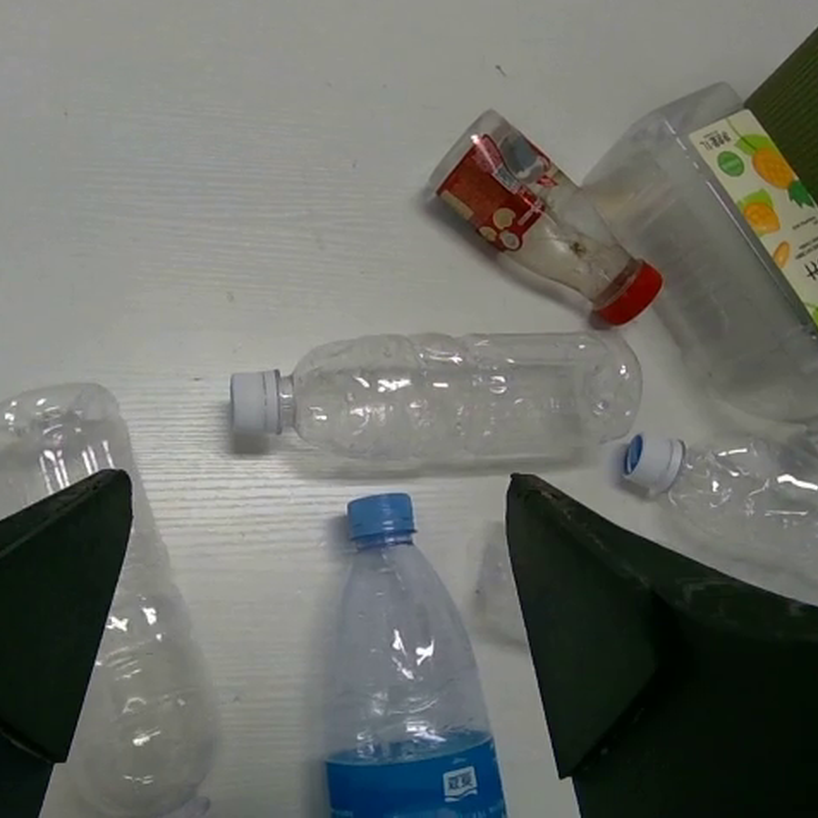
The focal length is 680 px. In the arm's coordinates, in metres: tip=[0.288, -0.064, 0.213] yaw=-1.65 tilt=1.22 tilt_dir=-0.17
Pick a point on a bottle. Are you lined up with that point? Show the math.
Bottle: pixel (411, 753)
Where the gripper would land if lowered straight down: (230, 569)
Gap right in the picture: about 0.077 m
Gap up in the picture: about -0.079 m
Picture right, in the arm's axes = (cos(yaw), sin(yaw)) = (cos(-1.65), sin(-1.65)) = (-0.079, -0.997)
Picture up, in the arm's axes = (-sin(yaw), cos(yaw)) = (0.997, -0.079)
Move = gap right * picture right + gap up * picture up = 0.077 * (-0.079, -0.997) + (-0.079) * (0.997, -0.079) = (-0.085, -0.071) m
New position = tip + move = (0.288, -0.064) + (-0.085, -0.071) = (0.203, -0.135) m
Length of the move = sqrt((-0.085)^2 + (-0.071)^2) = 0.111 m
Lined up (within 0.02 m)? 0.111 >= 0.02, so no
